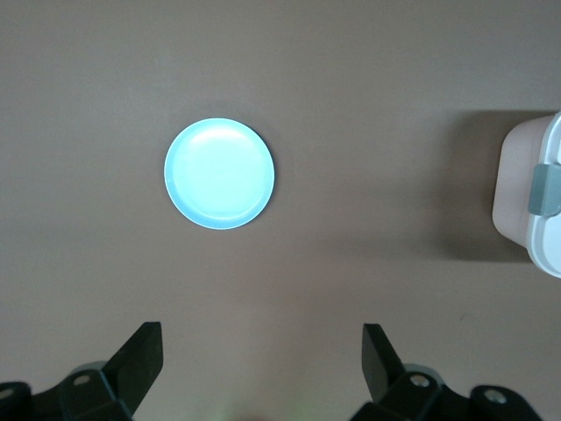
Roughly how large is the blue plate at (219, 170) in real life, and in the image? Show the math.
Actual size ≈ 18.5 cm
Opposite edges: (219, 118), (219, 229)
Size in the image = 229 - 118 = 111 px
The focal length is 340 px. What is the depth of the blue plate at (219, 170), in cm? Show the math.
Distance = focal length * actual size / size in the image = 340 * 18.5 / 111 = 56.7 cm
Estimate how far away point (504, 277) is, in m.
0.605
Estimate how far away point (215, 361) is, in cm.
65.8
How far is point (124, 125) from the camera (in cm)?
57.4
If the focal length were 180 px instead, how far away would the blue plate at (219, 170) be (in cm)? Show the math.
Distance = focal length * actual size / size in the image = 180 * 18.5 / 111 = 30.0 cm
